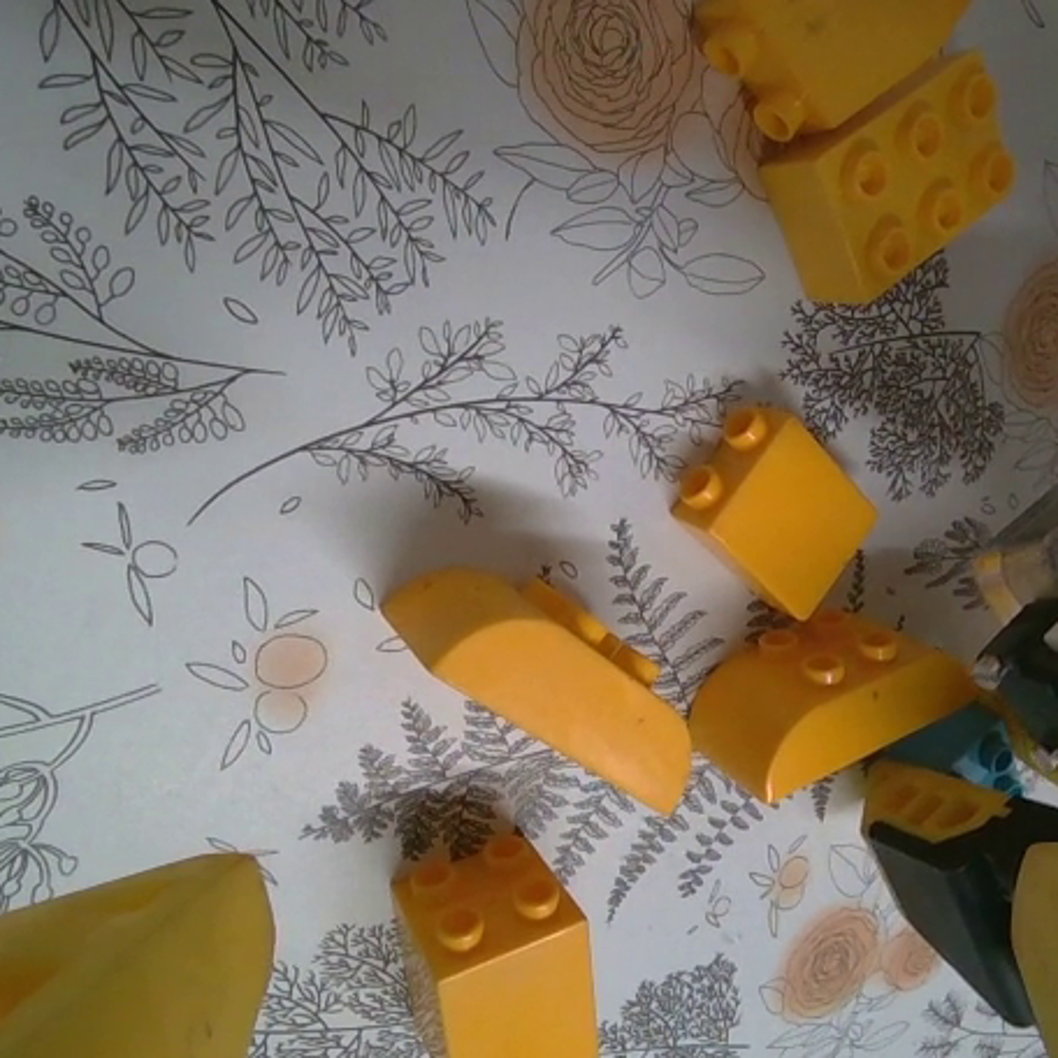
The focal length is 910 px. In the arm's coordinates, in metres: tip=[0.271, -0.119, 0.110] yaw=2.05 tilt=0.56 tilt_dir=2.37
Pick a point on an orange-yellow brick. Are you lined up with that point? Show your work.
Orange-yellow brick: pixel (873, 196)
Going straight down, the gripper lands at: (429, 669)
Error right in the image: about 0.097 m
Error up in the image: about 0.077 m
Image right, in the arm's axes = (cos(yaw), sin(yaw)) = (cos(2.05), sin(2.05)) = (-0.461, 0.887)
Image up, in the arm's axes = (-sin(yaw), cos(yaw)) = (-0.887, -0.461)
Move = error right * image right + error up * image up = 0.097 * (-0.461, 0.887) + 0.077 * (-0.887, -0.461) = (-0.113, 0.051) m
Target = tip + move = (0.271, -0.119) + (-0.113, 0.051) = (0.158, -0.068) m
Distance to move = sqrt((-0.113)^2 + 0.051^2) = 0.124 m
Lined up (within 0.02 m)? 0.124 >= 0.02, so no
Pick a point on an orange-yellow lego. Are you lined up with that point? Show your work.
Orange-yellow lego: pixel (773, 504)
Going straight down, the gripper lands at: (429, 669)
Error right in the image: about 0.082 m
Error up in the image: about 0.015 m
Image right, in the arm's axes = (cos(yaw), sin(yaw)) = (cos(2.05), sin(2.05)) = (-0.461, 0.887)
Image up, in the arm's axes = (-sin(yaw), cos(yaw)) = (-0.887, -0.461)
Move = error right * image right + error up * image up = 0.082 * (-0.461, 0.887) + 0.015 * (-0.887, -0.461) = (-0.051, 0.066) m
Target = tip + move = (0.271, -0.119) + (-0.051, 0.066) = (0.220, -0.053) m
Distance to move = sqrt((-0.051)^2 + 0.066^2) = 0.083 m
Lined up (within 0.02 m)? 0.083 >= 0.02, so no
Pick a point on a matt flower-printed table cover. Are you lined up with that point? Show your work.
Matt flower-printed table cover: pixel (284, 307)
Going straight down, the gripper lands at: (429, 669)
Error right in the image: about -0.011 m
Error up in the image: about 0.059 m
Image right, in the arm's axes = (cos(yaw), sin(yaw)) = (cos(2.05), sin(2.05)) = (-0.461, 0.887)
Image up, in the arm's axes = (-sin(yaw), cos(yaw)) = (-0.887, -0.461)
Move = error right * image right + error up * image up = -0.011 * (-0.461, 0.887) + 0.059 * (-0.887, -0.461) = (-0.047, -0.037) m
Target = tip + move = (0.271, -0.119) + (-0.047, -0.037) = (0.224, -0.156) m
Distance to move = sqrt((-0.047)^2 + (-0.037)^2) = 0.060 m
Lined up (within 0.02 m)? 0.060 >= 0.02, so no
